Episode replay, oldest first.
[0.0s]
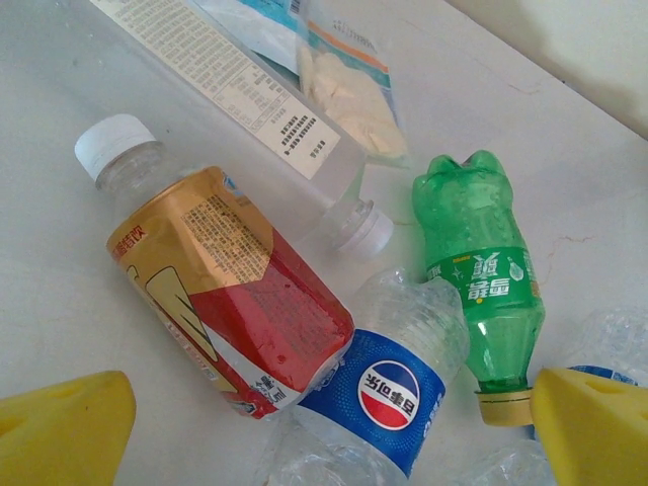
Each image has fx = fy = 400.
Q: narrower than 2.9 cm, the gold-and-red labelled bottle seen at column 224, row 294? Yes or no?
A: No
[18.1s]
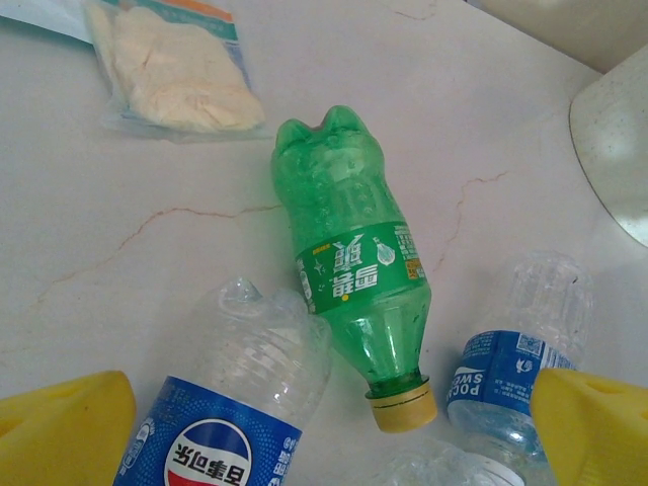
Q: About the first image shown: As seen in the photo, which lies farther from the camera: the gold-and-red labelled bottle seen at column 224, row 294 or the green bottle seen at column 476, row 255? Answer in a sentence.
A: From the camera's viewpoint, the farther of the gold-and-red labelled bottle seen at column 224, row 294 and the green bottle seen at column 476, row 255 is the green bottle.
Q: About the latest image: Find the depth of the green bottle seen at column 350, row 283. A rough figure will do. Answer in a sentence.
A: From the lens, the green bottle seen at column 350, row 283 is about 18 cm away.
